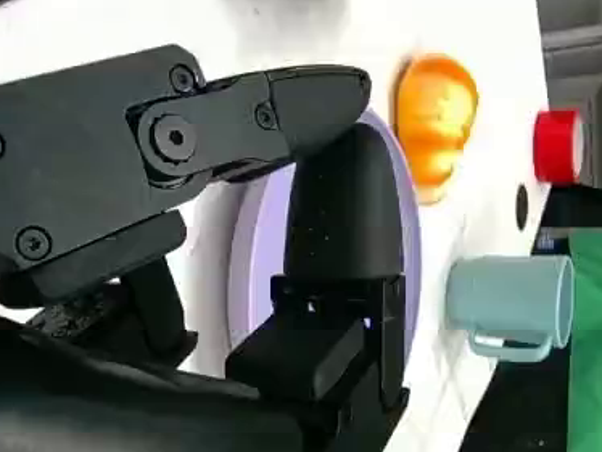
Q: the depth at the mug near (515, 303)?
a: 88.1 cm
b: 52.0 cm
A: b
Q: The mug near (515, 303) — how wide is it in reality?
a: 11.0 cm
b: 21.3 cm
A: a
